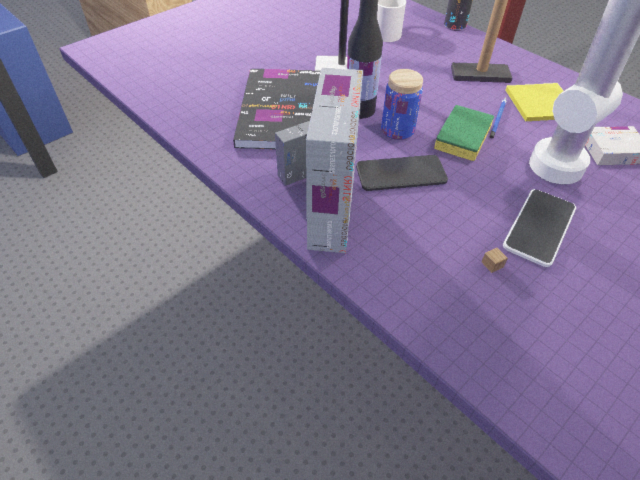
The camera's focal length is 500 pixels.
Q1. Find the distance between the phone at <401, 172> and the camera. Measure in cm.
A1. 82.9

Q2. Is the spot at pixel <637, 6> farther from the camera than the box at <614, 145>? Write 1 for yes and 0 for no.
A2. 0

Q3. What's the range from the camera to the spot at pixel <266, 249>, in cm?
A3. 166.6

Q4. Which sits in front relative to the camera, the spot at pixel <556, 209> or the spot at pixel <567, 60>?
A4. spot at pixel <556, 209>

